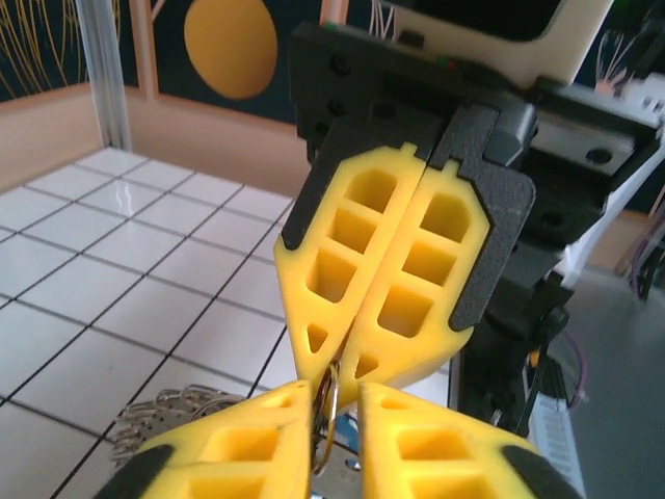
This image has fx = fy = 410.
What's the distance to the spot at (630, 287) from the camera position in inches? A rough figure will do. Just the number.
26
More than 5in between the camera and the spot at (519, 106)?
No
Can you tell how far the spot at (401, 113) is from the camera in inches? A rough figure will do. Just the number.
4
Please tell me whether the spot at (564, 425) or the spot at (72, 256) is farther from the camera.
spot at (72, 256)
Along the camera's optical axis, how much farther is the spot at (248, 396) than the spot at (388, 246) in inches? A rough figure will do. Just the number.
12
What is the true 3D distance from the spot at (72, 256) to the spot at (519, 106) in inches? A rough figure will do. Just the number.
23
How much distance lies between the spot at (564, 425) and the spot at (388, 246), point to point in inches? A rough figure will do. Just the number.
18
